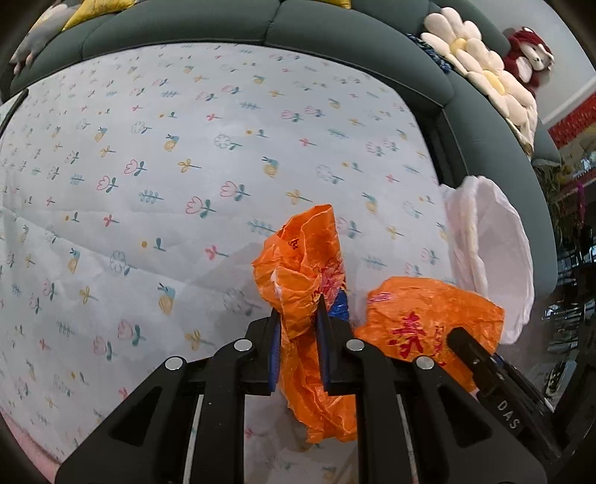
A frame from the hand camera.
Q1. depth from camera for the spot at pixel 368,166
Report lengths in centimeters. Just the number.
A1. 21.8

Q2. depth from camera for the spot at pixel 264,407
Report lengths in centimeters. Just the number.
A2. 13.0

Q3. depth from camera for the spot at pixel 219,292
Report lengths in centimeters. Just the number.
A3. 14.8

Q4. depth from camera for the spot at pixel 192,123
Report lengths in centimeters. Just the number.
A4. 18.1

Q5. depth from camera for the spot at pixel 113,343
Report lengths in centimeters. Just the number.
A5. 11.2

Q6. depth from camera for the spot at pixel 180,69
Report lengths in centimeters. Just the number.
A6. 20.1

